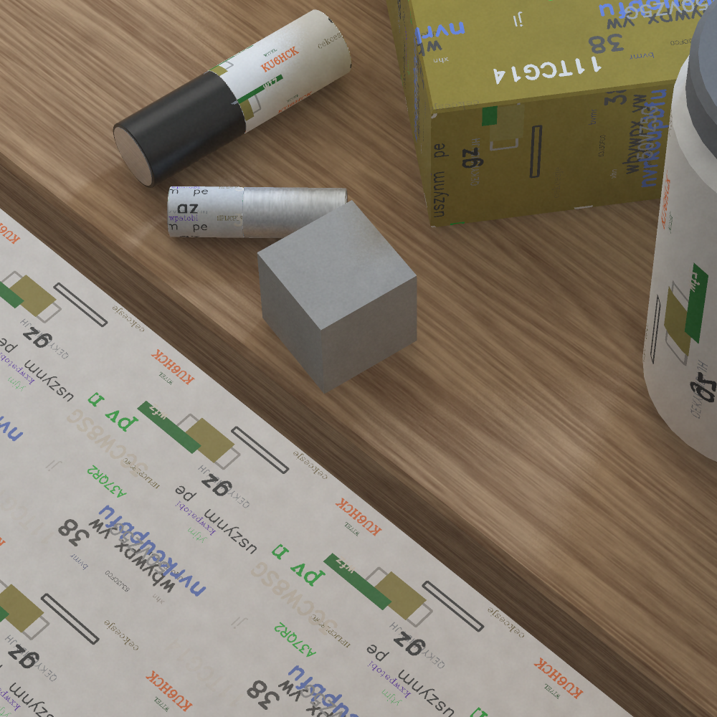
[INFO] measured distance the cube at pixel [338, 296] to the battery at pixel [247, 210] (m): 0.05
